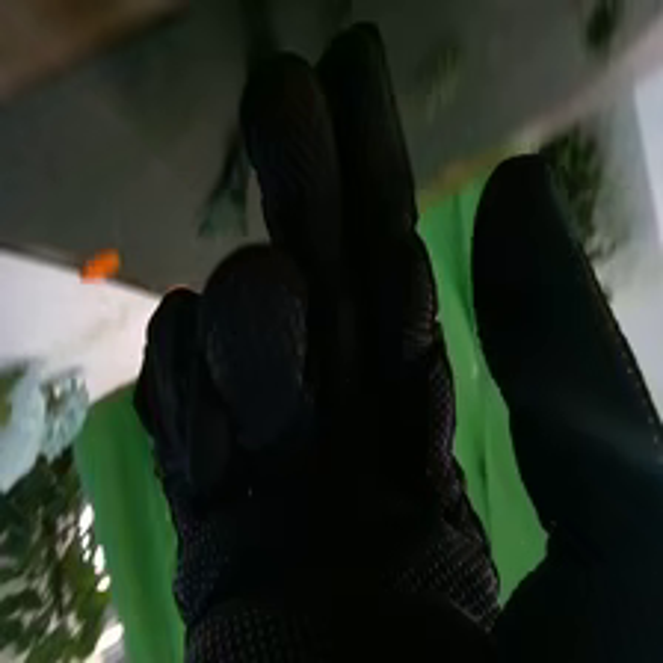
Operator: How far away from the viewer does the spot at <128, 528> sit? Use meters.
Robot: It's 1.320 m away.
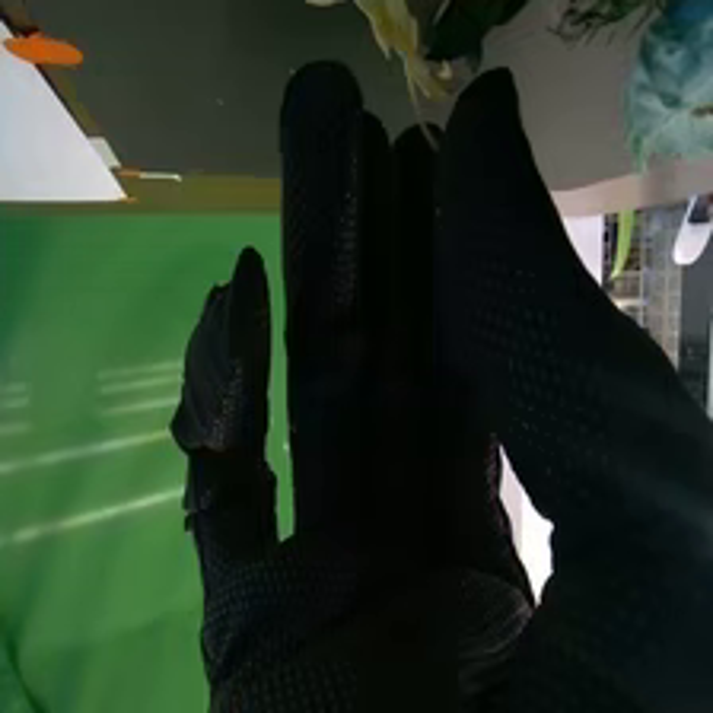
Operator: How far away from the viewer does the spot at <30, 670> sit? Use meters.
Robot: It's 0.924 m away.
